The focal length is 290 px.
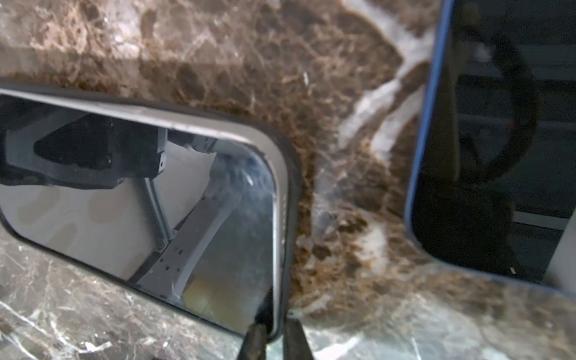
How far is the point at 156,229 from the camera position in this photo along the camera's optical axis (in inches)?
3.99

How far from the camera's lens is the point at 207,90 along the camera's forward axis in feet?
0.272

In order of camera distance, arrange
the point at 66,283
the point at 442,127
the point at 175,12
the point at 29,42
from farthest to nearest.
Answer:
the point at 66,283 → the point at 29,42 → the point at 175,12 → the point at 442,127

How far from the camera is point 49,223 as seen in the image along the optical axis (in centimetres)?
12.5

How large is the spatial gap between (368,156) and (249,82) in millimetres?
37

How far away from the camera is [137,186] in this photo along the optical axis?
9.7cm

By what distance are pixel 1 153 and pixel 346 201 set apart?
0.143 metres

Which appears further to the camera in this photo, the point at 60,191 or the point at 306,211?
the point at 60,191

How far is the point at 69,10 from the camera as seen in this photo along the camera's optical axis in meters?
0.090

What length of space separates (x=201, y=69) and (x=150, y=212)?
51mm

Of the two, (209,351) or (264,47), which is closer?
(264,47)

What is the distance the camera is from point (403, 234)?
78mm

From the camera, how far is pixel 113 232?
11.0 cm

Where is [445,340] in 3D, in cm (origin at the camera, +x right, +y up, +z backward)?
(4.5, -4.3, -8.5)

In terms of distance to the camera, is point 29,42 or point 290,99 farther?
point 29,42

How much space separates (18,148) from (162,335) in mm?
99

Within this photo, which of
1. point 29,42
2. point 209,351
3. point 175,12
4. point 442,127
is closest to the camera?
point 442,127

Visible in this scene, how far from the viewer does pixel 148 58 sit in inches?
3.38

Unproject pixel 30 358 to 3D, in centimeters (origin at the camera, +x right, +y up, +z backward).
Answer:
(-19.8, -12.8, -21.2)

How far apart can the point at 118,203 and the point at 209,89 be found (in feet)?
0.184

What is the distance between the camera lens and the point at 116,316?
14.6 centimetres

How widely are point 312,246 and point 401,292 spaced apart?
28 millimetres

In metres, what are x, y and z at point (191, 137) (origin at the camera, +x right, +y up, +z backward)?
(-0.027, 0.011, -0.078)
